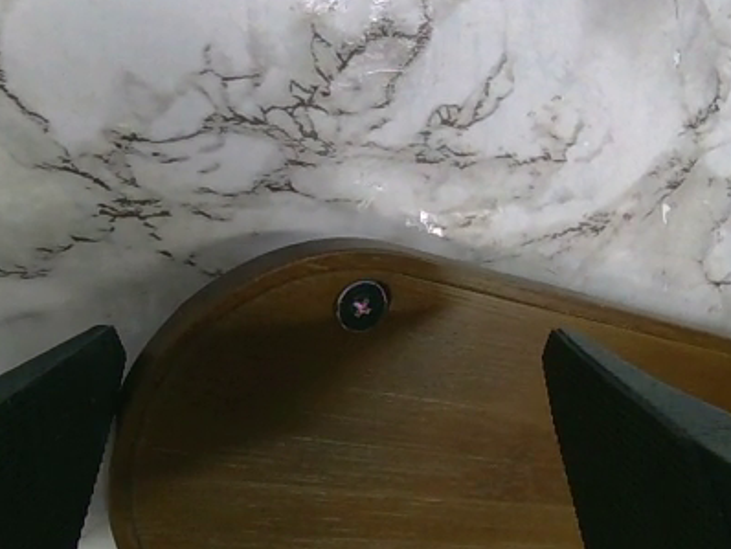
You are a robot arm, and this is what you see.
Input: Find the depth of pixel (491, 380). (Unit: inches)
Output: 7 inches
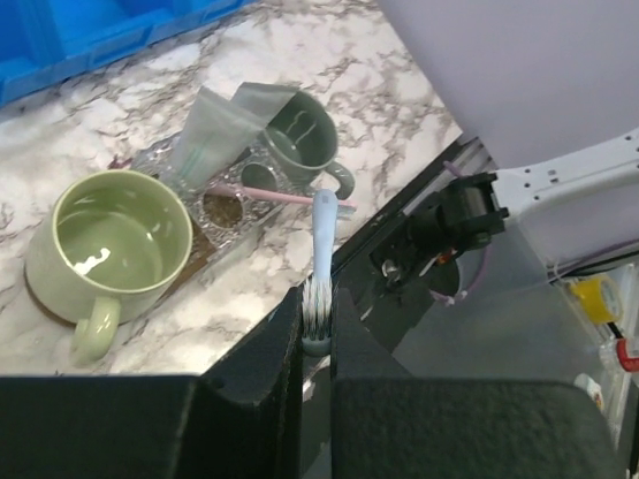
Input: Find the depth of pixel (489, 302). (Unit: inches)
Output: 28 inches
